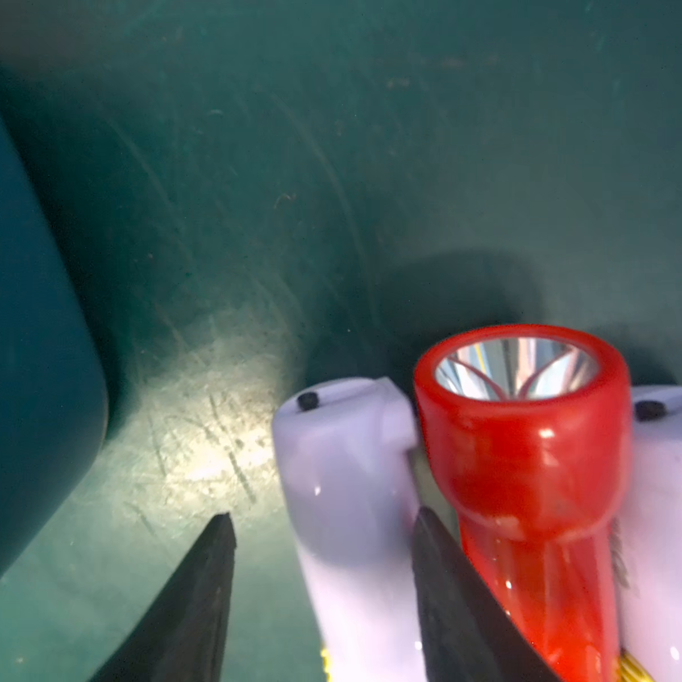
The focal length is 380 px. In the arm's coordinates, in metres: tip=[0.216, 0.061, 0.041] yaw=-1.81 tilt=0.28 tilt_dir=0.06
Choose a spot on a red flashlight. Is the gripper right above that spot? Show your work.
Red flashlight: pixel (499, 375)
Spot straight below the gripper: (314, 524)
Offset right in the image ≈ 0.048 m
Offset up in the image ≈ 0.036 m
Image right, in the arm's axes = (cos(yaw), sin(yaw)) = (cos(-1.81), sin(-1.81)) = (-0.237, -0.972)
Image up, in the arm's axes = (-sin(yaw), cos(yaw)) = (0.972, -0.237)
Move = offset right · image right + offset up · image up = 0.048 · (-0.237, -0.972) + 0.036 · (0.972, -0.237) = (0.024, -0.055) m
Goal = tip + move = (0.216, 0.061) + (0.024, -0.055) = (0.240, 0.006) m
Distance to move = √(0.024² + (-0.055)²) = 0.060 m
Lined up (within 0.02 m)? 0.060 ≥ 0.02, so no
